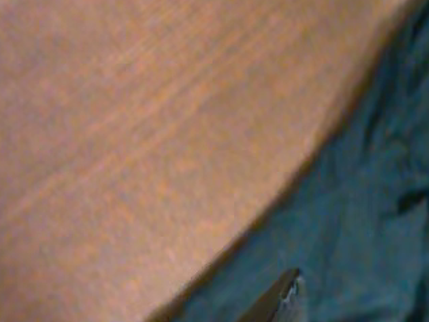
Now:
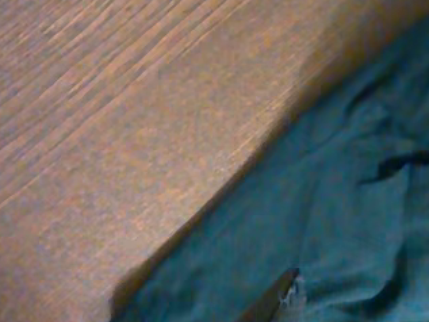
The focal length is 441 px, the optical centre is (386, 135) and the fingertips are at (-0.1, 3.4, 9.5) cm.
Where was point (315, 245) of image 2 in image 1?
[338, 279]
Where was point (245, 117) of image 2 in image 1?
[278, 151]
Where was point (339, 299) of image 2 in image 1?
out of view
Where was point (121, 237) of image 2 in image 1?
[154, 269]
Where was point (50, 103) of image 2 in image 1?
[96, 137]
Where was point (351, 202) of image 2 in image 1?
[372, 236]
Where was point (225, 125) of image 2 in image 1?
[258, 159]
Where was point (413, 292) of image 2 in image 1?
out of view
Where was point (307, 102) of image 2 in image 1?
[333, 136]
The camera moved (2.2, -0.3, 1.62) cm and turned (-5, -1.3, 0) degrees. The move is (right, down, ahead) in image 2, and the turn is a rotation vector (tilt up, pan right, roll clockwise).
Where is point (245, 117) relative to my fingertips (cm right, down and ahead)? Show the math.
Match in image 1: (278, 151)
Lens distortion: small
With the camera's turn undone = (278, 151) rotated by (5, 1.3, 0) degrees = (288, 113)
Disparity in x = 288 - 245 = 43 px
Pixels from centre = 288 - 386 = -98 px
Depth = (focal length * move right - pixels from centre * move ahead) / disparity = (441 * 2.2 - (-98) * 1.62) / 43 = (970.2 - (-158.76)) / 43 = 1128.96 / 43 = 26.3 cm
Right of the camera = (x - centre x) * depth / focal length = (245 - 386) * 26.3 / 441 = -8.4 cm
Down from the camera = (y - centre y) * depth / focal length = (117 - 135) * 26.3 / 441 = -1.1 cm
From the fingertips = (right, down, depth) - fingertips = (-8.4, -1.1, 26.3) - (-0.1, 3.4, 9.5) = (-8.3, -4.5, 16.8) cm
If I closed now, would that point be between the fingertips? no
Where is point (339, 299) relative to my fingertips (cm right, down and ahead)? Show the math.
Match in image 1: out of view, so can't triangulate
Estimated depth ≈ 29.6 cm
Right of the camera = (x - centre x) * depth / focal length = (339 - 386) * 29.6 / 441 = -3.2 cm
Down from the camera = (y - centre y) * depth / focal length = (299 - 135) * 29.6 / 441 = 11.0 cm
From the fingertips = (right, down, depth) - fingertips = (-3.2, 11.0, 29.6) - (-0.1, 3.4, 9.5) = (-3.1, 7.6, 20.1) cm
If I closed now, would that point be between the fingertips? no
